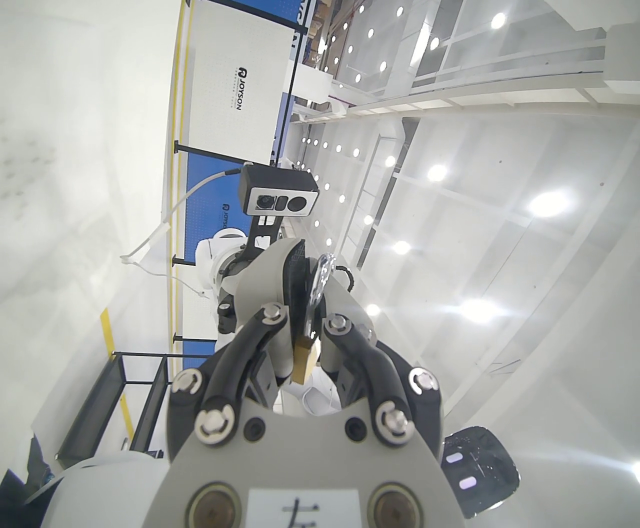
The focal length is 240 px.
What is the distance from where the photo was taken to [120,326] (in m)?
2.02

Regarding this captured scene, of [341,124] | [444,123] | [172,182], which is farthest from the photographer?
[341,124]

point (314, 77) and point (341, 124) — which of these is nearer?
point (314, 77)

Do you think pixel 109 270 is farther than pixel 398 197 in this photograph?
No

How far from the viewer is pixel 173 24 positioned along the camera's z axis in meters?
0.40

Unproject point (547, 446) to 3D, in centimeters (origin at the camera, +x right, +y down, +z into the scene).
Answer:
(497.7, 385.5, 446.5)

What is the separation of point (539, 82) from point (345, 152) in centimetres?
820.1

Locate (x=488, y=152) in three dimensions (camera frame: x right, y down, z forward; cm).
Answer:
(457.0, -286.6, 590.9)

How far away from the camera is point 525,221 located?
5.16 m

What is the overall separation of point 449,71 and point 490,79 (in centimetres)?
168.3

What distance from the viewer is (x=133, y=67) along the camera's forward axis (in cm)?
30.8

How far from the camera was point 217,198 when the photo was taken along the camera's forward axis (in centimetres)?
300.4

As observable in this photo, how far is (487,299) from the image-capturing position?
5846mm

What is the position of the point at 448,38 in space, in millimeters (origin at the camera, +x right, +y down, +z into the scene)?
(4229, -6948, 6791)

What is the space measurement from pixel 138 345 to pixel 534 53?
9092 mm

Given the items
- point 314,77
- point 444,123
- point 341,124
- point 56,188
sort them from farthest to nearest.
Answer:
1. point 341,124
2. point 314,77
3. point 444,123
4. point 56,188

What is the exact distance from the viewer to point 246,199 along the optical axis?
0.20 m

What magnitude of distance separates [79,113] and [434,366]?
8.40 meters

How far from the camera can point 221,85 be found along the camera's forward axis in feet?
7.96

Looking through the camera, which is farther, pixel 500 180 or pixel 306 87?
pixel 306 87

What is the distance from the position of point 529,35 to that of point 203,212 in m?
7.98

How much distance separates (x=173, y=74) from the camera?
2.20 m

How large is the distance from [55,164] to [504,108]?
8050mm
